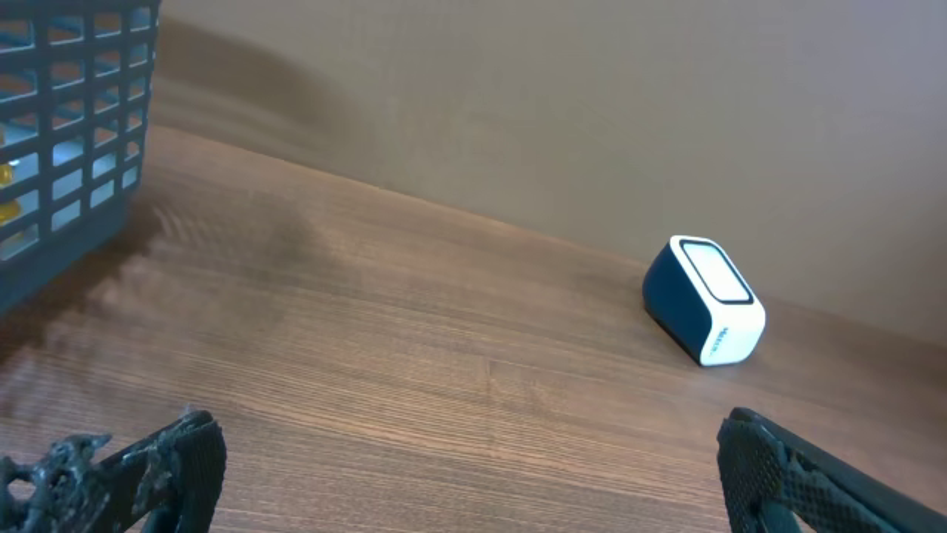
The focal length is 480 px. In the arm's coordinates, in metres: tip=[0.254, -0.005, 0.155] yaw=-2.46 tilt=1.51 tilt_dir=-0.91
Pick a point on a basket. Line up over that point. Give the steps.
Basket: at (77, 43)
Where the gripper would land: below the picture
Offset right in the picture ≈ -0.220 m
Offset up in the picture ≈ 0.216 m
Picture right, in the arm's axes = (cos(yaw), sin(yaw)) = (cos(-2.46), sin(-2.46)) = (-0.777, -0.630)
Picture up, in the arm's axes = (-sin(yaw), cos(yaw)) = (0.630, -0.777)
Move = offset right * picture right + offset up * picture up = -0.220 * (-0.777, -0.630) + 0.216 * (0.630, -0.777) = (0.307, -0.029) m
Target = tip + move = (0.254, -0.005) + (0.307, -0.029) = (0.561, -0.034) m
Length of the move = sqrt(0.307^2 + (-0.029)^2) = 0.308 m
Lined up before moving (within 0.02 m)? 0.308 >= 0.02, so no
